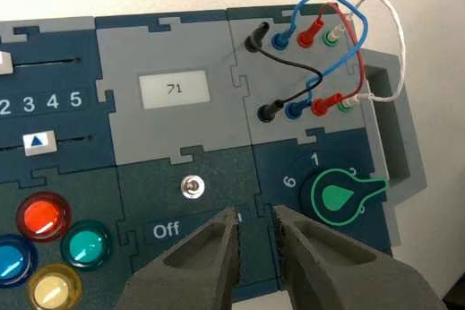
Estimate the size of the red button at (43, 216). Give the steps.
Physical size ≈ 3.1 cm
Opposite edges: (43, 192), (43, 240)
Size in pixels = 240 − 192 = 48 px
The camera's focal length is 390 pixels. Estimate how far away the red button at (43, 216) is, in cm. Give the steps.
Depth = focal length × physical size / size in pixels = 390 × 3.1 / 48 = 25.2 cm
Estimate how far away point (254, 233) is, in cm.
28.3
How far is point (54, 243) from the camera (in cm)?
25.2
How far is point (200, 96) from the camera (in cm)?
28.8
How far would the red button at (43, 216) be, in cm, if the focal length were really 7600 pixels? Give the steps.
Depth = focal length × physical size / size in pixels = 7600 × 3.1 / 48 = 490.8 cm
